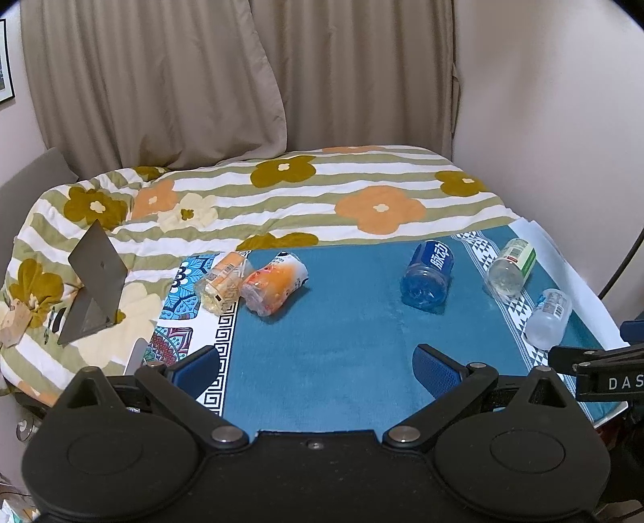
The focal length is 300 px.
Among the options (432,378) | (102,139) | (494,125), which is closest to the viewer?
(432,378)

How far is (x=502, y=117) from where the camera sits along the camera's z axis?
92.0 cm

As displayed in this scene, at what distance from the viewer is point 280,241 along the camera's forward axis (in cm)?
86.2

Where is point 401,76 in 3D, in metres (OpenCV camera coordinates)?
(0.429, -1.025, 1.216)

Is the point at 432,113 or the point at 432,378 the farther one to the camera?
the point at 432,113

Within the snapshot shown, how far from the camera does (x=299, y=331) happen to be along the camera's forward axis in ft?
1.304

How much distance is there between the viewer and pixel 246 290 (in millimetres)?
386

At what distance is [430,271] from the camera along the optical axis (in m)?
0.372

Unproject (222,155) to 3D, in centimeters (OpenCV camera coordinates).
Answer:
(-46.9, -62.7, 137.6)

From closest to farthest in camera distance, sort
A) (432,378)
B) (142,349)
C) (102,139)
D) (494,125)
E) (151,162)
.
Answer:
(432,378) < (142,349) < (494,125) < (102,139) < (151,162)

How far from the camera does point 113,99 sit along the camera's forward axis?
3.408ft

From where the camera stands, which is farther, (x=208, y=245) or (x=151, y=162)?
(x=151, y=162)

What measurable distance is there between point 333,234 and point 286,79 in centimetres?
90.9

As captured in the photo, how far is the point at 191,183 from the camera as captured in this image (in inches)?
45.31

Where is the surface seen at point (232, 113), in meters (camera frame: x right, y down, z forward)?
(-0.392, -0.779, 1.214)

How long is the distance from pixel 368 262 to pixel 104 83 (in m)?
1.563

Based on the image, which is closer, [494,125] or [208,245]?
[208,245]

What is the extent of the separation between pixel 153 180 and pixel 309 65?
948 mm

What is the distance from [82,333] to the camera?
0.611m

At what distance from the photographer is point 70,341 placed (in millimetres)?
597

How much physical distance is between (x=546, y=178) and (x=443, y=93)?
744 millimetres

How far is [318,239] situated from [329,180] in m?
0.341

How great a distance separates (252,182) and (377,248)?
774 mm
